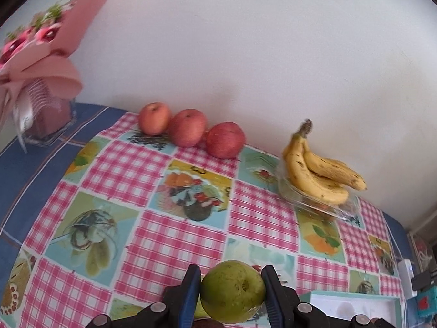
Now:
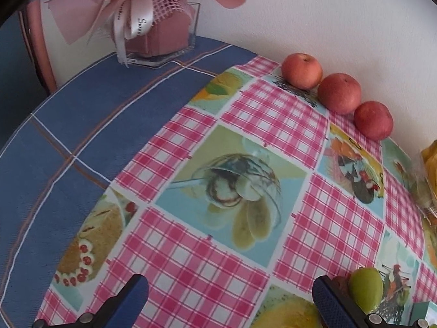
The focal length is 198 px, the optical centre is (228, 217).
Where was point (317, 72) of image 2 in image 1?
[163, 117]
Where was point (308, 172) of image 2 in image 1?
[140, 211]
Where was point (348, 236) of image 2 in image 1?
[180, 253]
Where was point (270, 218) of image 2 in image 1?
[109, 252]
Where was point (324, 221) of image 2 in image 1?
[154, 245]
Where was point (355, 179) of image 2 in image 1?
[188, 203]
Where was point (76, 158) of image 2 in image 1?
[2, 230]
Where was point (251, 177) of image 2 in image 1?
[97, 226]
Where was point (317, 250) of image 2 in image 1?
[149, 269]
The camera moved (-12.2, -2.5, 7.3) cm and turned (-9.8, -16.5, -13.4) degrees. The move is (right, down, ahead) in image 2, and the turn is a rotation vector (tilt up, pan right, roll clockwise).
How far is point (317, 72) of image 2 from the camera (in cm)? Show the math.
Match in image 1: (163, 117)
Lens distortion: too large to triangulate
Estimated depth ≈ 23.2 cm
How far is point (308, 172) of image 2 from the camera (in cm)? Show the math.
Match in image 1: (140, 211)
Lens distortion: too large to triangulate
Estimated depth ≈ 19.9 cm
